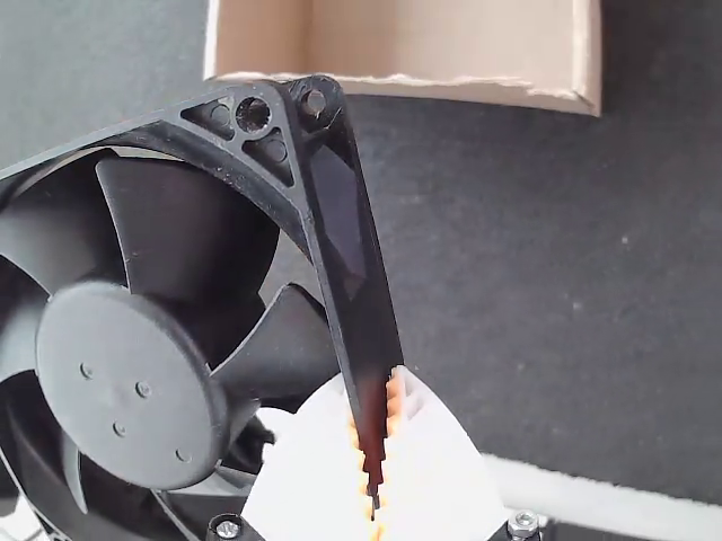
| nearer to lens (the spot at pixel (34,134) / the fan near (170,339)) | The fan near (170,339) |
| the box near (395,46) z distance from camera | 32.2 cm |
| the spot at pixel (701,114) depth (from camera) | 26.2 cm |
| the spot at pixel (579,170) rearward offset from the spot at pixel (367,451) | 16.8 cm |
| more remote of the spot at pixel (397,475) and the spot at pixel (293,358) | The spot at pixel (293,358) |
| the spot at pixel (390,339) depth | 15.0 cm |
